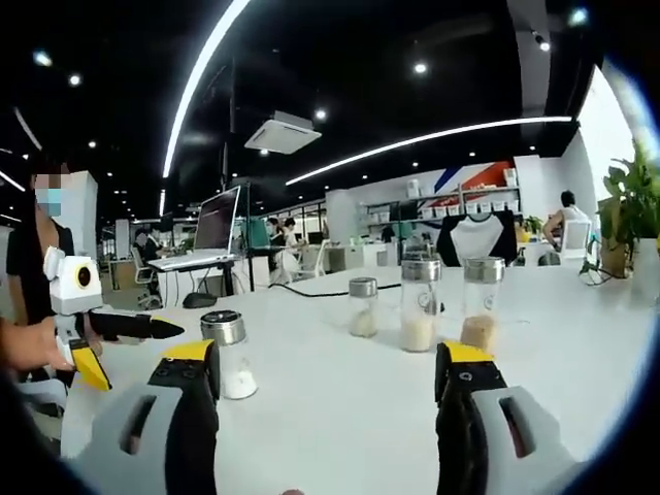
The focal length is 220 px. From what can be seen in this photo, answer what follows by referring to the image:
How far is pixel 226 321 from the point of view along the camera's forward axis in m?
0.172

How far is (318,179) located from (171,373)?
234.82 inches

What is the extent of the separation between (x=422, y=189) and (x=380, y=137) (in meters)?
1.893

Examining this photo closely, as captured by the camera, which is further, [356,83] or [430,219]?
[430,219]

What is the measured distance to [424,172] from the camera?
194.53 inches

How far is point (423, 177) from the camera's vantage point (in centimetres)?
498.2

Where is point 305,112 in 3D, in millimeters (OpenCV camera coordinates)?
(-345, -2121, 2957)

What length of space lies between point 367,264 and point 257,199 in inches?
83.01

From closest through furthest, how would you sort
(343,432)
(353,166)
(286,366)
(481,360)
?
1. (481,360)
2. (343,432)
3. (286,366)
4. (353,166)

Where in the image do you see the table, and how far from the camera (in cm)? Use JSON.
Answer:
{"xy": [350, 402], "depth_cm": 16.7}

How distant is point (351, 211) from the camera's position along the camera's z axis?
589.5 cm

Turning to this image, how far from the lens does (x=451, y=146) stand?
156.02 inches

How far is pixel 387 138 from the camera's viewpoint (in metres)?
3.886

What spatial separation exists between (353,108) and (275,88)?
1.264m

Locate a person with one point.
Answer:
(37, 267)

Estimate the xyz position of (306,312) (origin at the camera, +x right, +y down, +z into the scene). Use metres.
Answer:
(-0.045, 0.141, 0.453)

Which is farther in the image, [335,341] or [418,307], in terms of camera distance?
[335,341]

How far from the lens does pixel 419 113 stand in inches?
114.44

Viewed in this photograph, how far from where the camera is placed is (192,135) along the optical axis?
29.21 inches
